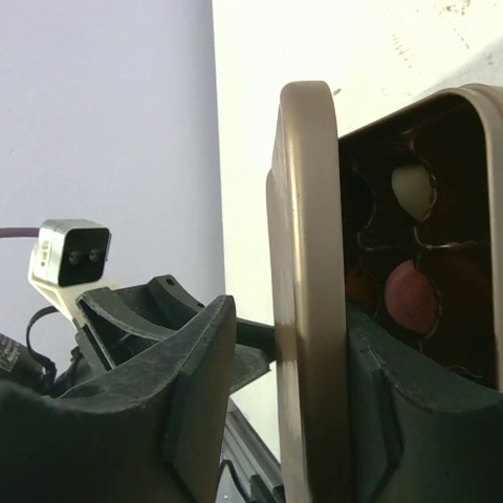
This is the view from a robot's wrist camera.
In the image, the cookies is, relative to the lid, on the right.
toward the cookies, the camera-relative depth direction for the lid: farther
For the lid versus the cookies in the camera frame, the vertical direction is up.
